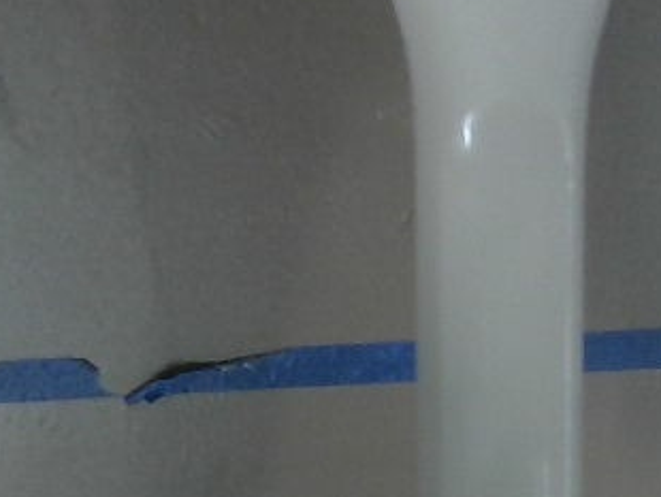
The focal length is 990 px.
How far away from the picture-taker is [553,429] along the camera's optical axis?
133 millimetres

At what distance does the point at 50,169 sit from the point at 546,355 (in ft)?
0.35

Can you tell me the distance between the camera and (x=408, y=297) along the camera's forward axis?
0.677ft

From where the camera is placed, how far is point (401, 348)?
0.21m

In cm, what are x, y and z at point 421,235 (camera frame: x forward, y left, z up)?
(13.9, -1.3, 0.2)

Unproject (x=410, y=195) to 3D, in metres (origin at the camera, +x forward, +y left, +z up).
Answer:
(0.198, -0.016, 0.011)

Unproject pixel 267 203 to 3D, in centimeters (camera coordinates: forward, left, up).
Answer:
(19.9, 1.2, 0.9)

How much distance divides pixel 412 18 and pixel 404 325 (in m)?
0.09

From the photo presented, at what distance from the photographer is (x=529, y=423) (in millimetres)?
133

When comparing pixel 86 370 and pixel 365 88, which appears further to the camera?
pixel 86 370

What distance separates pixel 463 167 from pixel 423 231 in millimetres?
11

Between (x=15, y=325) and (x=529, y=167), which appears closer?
(x=529, y=167)

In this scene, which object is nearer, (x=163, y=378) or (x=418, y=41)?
(x=418, y=41)

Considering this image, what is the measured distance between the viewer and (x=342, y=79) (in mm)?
190

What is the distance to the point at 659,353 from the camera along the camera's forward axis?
21.1cm

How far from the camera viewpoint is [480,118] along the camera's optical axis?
13.4cm

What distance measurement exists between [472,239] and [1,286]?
4.35 inches

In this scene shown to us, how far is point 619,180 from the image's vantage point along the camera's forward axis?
0.20m

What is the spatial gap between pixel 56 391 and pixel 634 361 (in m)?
0.12

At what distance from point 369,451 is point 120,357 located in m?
0.06

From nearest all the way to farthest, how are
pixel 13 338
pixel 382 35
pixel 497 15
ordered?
pixel 497 15, pixel 382 35, pixel 13 338

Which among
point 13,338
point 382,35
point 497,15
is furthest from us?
point 13,338

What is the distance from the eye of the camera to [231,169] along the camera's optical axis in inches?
7.72
